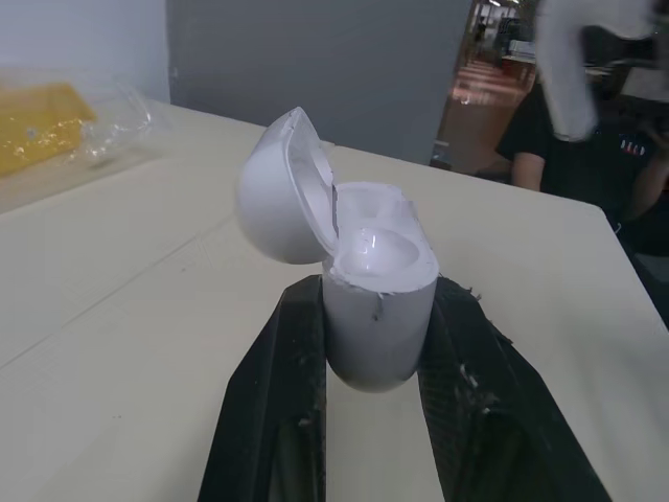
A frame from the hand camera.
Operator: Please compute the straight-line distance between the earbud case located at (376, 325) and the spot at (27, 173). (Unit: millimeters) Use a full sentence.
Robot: As the crow flies, the earbud case located at (376, 325) to the spot at (27, 173) is 477 millimeters.
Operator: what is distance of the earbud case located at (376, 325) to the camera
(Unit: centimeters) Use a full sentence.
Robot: The distance between the lens and the earbud case located at (376, 325) is 6.9 centimeters.
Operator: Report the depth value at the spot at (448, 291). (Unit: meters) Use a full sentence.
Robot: The depth of the spot at (448, 291) is 0.078 meters.
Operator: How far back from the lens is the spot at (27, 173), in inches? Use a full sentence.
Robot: The spot at (27, 173) is at a depth of 16.2 inches.
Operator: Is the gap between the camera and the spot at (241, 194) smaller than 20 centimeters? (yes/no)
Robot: Yes
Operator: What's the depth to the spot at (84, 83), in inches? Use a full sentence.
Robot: The spot at (84, 83) sits 18.0 inches from the camera.
